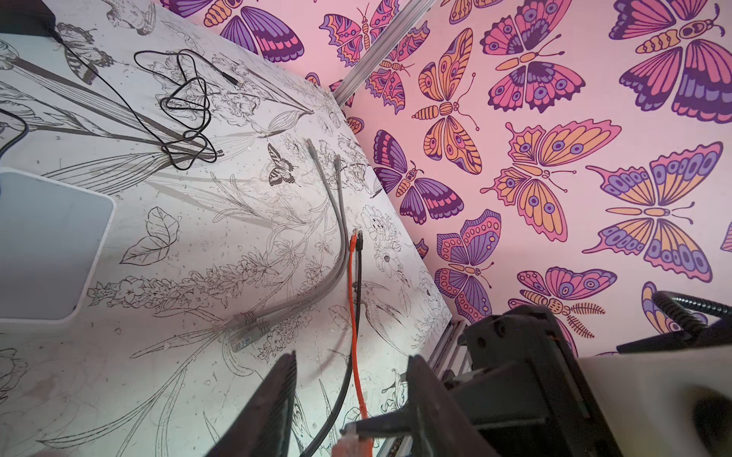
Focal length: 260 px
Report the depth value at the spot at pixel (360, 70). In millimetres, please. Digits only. 775
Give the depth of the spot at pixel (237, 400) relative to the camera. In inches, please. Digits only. 9.5
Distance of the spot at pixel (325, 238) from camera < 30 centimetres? no
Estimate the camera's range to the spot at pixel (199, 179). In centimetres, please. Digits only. 32.4
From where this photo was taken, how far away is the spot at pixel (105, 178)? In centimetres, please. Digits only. 24.9
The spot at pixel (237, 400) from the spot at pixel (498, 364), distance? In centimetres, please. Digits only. 23.1
